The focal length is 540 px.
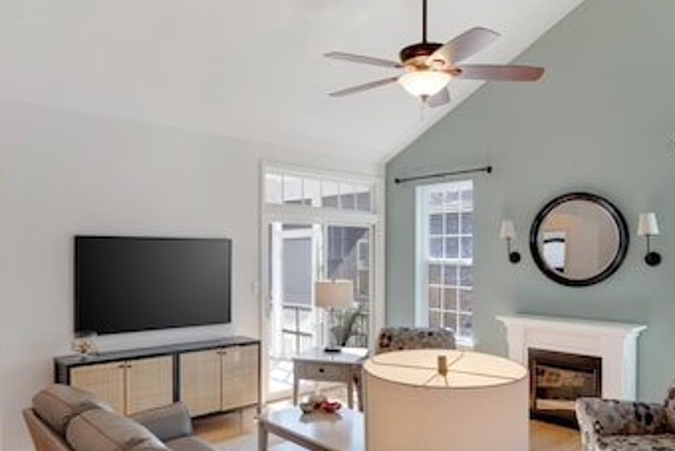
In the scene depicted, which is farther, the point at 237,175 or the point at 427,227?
the point at 427,227

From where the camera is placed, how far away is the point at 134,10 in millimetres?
3577

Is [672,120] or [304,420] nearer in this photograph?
[304,420]

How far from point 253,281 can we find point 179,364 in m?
1.17

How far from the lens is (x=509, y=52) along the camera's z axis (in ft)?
17.2

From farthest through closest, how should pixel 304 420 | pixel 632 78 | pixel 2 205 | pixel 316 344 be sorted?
pixel 316 344 → pixel 632 78 → pixel 2 205 → pixel 304 420

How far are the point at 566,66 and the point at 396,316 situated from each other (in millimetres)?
3161

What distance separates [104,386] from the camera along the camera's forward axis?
3907 mm

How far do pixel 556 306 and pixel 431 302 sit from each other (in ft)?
4.83

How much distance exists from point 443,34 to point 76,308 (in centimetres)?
373

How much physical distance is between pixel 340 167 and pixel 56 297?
3115 mm

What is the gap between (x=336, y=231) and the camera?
6008 millimetres

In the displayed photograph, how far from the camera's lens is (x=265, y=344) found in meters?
5.20

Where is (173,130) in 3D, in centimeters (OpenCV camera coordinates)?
(-143, -82, 472)

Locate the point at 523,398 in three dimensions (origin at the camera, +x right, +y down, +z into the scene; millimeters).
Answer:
(406, 381, 1160)

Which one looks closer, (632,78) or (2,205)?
(2,205)

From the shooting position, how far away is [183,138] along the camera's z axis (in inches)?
188

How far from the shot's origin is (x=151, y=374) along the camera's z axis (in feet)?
13.6

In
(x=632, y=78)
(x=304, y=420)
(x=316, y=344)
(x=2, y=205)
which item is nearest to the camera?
(x=304, y=420)

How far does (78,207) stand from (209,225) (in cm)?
113

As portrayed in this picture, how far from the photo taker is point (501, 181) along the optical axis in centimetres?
544

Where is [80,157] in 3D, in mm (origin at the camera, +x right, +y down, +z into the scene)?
(-2011, -516, 4209)

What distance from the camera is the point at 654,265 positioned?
14.5 feet
